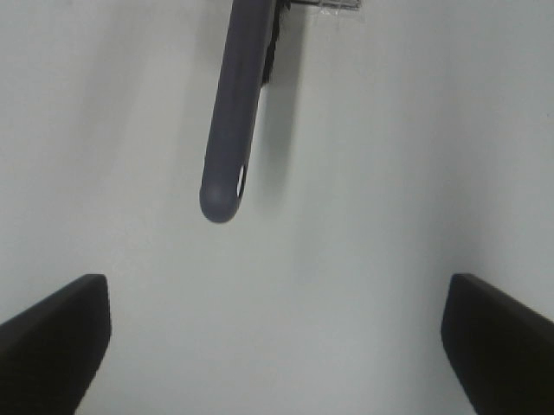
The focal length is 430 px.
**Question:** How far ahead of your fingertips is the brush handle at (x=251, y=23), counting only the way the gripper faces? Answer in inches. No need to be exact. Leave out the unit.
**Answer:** 8

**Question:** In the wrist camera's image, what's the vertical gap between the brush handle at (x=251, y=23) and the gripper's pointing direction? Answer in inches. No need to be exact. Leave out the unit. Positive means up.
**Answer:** 3

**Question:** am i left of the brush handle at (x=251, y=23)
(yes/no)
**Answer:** no

